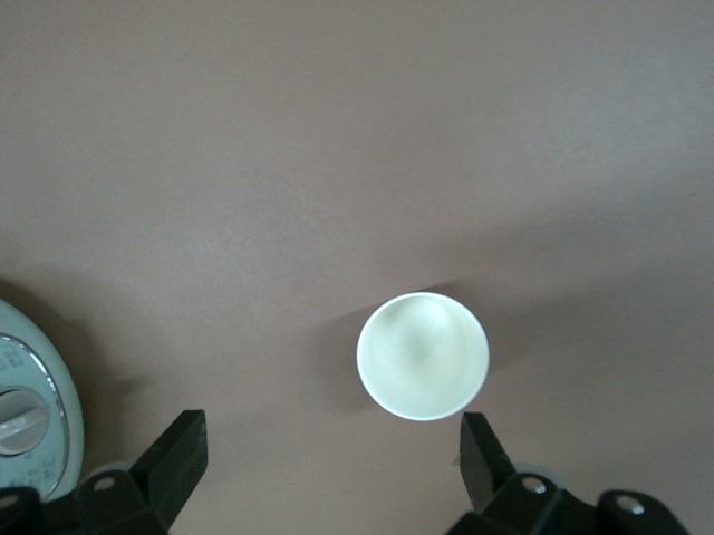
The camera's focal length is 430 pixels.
what is distance of the surface at (146, 156) to the camera
(Unit: cm)
Answer: ~34.0 cm
Tell me how far into the scene the surface at (521, 269) sits, measured from the camera. (Unit: cm)
Answer: ~32.8 cm
Give the depth of the surface at (619, 497) relative to the camera. (Unit: cm)
Answer: ~9.9 cm
Which is the closer of the two, the surface at (182, 426) or the surface at (76, 448)?
Answer: the surface at (182, 426)
What distance separates the surface at (621, 86) from the camera? (Unit: cm)
Answer: ~31.7 cm
What distance is the surface at (170, 361) from the camera at? (Unit: cm)
Answer: ~34.8 cm
Please estimate how far the surface at (170, 361) lies from the surface at (76, 448). (Unit: cm)
Answer: ~8.9 cm
